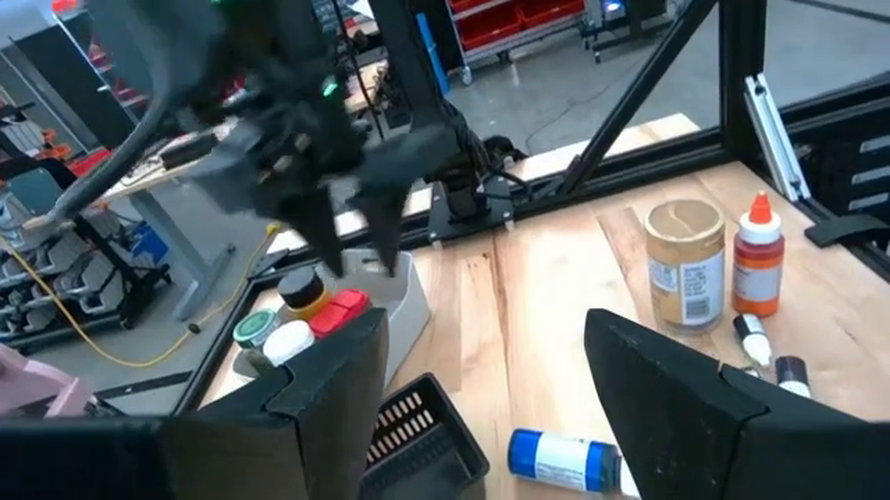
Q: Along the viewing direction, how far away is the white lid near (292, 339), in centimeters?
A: 40.2 cm.
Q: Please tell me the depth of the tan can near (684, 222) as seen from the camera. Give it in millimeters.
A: 365 mm.
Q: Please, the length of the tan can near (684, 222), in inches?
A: 4.6 in.
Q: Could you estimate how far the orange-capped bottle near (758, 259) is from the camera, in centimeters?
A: 35.9 cm.
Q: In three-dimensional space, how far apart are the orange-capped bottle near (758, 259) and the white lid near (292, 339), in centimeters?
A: 39.8 cm.
